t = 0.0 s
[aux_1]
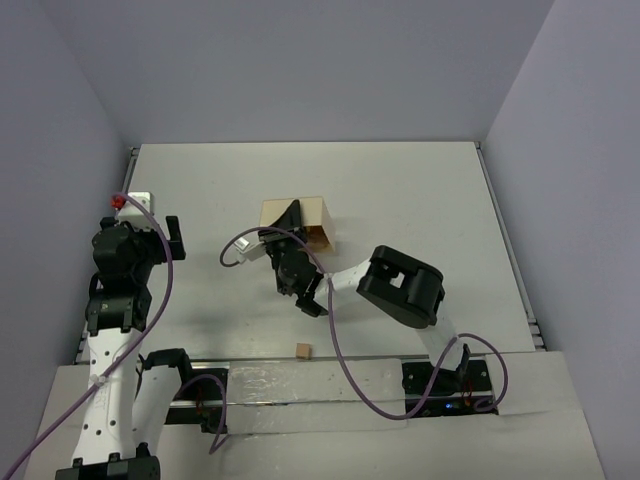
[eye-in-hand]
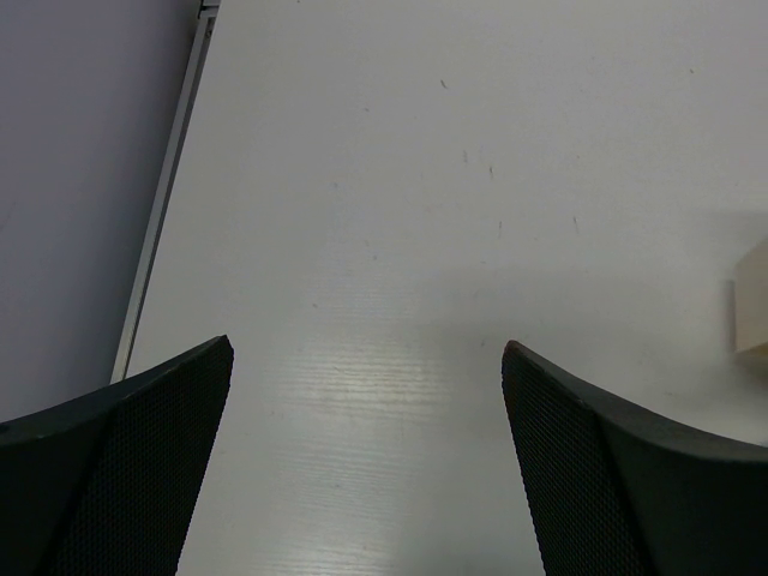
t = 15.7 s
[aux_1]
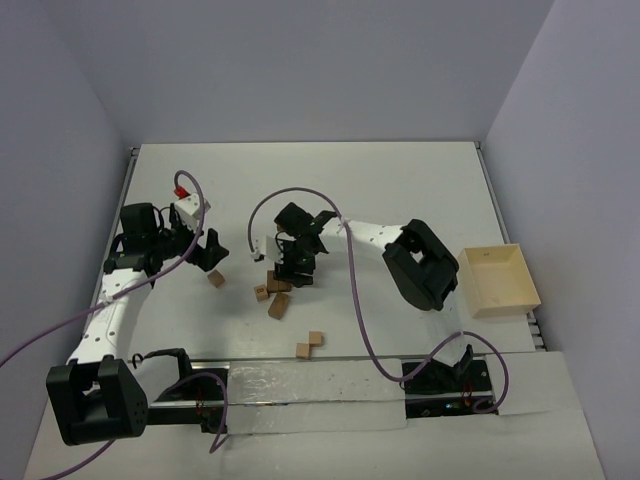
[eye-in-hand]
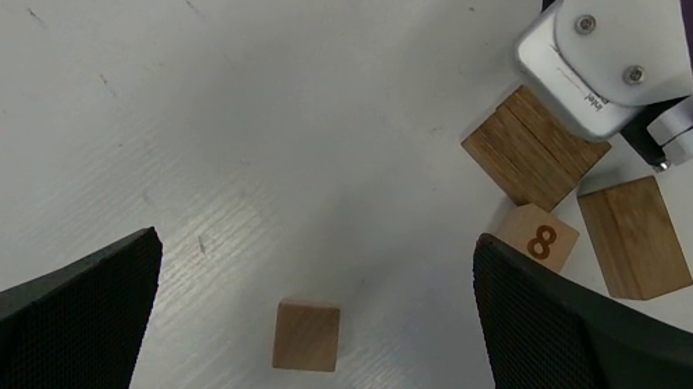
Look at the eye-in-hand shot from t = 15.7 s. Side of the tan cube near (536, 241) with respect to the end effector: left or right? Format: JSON {"result": "right"}
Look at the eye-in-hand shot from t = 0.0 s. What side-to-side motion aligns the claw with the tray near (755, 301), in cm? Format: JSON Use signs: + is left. {"left_cm": -28.5}
